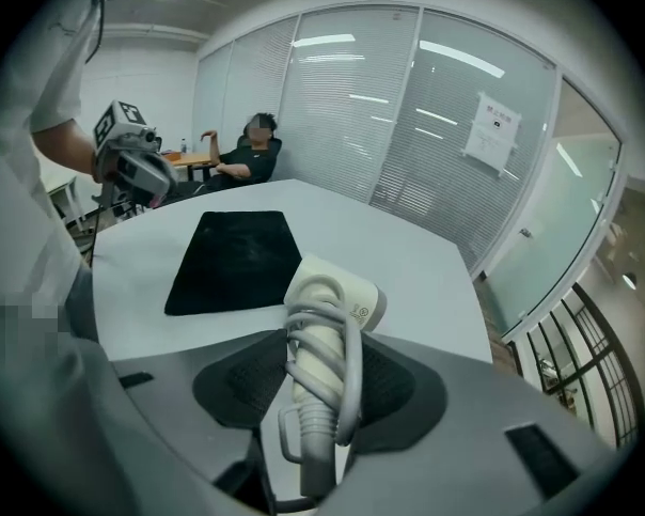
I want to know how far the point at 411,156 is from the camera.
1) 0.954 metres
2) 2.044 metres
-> 1) 0.954 metres
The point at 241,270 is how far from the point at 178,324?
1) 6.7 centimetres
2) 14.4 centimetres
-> 2) 14.4 centimetres
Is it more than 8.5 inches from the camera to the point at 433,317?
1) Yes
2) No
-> 1) Yes
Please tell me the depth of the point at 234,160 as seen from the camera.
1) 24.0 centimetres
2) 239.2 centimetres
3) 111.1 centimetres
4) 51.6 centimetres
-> 3) 111.1 centimetres
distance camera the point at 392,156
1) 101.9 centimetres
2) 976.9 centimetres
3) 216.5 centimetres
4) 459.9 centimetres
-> 1) 101.9 centimetres
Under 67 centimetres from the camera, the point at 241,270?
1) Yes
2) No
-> 1) Yes
